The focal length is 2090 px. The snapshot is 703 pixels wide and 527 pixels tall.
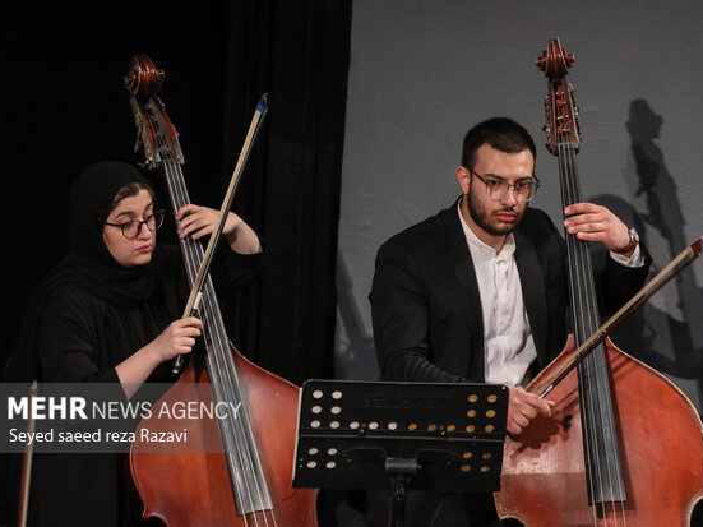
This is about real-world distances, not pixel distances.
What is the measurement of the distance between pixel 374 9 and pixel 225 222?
2073mm

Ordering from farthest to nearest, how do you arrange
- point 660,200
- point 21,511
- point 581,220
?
point 660,200 → point 581,220 → point 21,511

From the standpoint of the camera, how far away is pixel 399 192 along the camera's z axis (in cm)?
677

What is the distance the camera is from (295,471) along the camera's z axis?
4.27m

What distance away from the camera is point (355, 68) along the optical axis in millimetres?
6797

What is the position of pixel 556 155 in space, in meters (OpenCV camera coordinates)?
(0.53, -0.28, 5.35)

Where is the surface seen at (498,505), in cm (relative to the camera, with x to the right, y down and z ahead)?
(33, 55, 471)

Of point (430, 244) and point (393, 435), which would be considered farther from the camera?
point (430, 244)

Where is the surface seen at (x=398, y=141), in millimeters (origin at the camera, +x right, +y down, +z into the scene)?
(153, -397, 6769)

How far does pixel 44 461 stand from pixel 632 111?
2.63 m

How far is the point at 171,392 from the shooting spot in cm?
467

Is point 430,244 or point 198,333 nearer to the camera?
point 198,333

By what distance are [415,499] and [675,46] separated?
76.8 inches

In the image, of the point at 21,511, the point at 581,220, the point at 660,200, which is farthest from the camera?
the point at 660,200

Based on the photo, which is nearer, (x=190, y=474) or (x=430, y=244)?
(x=190, y=474)

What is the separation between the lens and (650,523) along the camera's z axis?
4587mm

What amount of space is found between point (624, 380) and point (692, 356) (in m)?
1.71

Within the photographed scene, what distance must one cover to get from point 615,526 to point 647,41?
2442 mm

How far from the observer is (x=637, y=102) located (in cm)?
660

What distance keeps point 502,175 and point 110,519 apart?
1429 millimetres

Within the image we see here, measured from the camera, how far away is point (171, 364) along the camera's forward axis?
16.4 feet

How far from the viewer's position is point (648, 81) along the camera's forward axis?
6.60 meters
